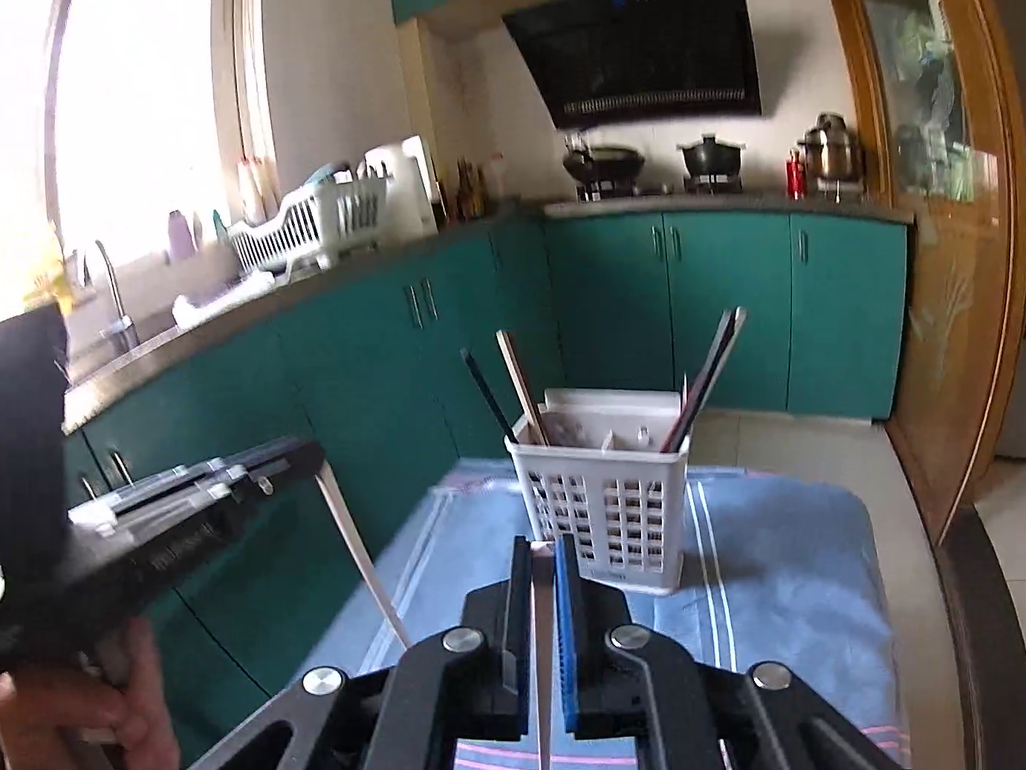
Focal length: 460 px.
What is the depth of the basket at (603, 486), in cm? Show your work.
Physical size: about 13.3 cm
Edge pixels: (521, 485), (683, 494)
Size in the image = sqrt((683 - 521)^2 + (494 - 485)^2) = 162 px
Distance = focal length * physical size / size in the image = 460 * 13.3 / 162 = 37.8 cm
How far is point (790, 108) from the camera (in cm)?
129.8
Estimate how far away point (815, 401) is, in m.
1.423
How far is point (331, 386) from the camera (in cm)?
75.4
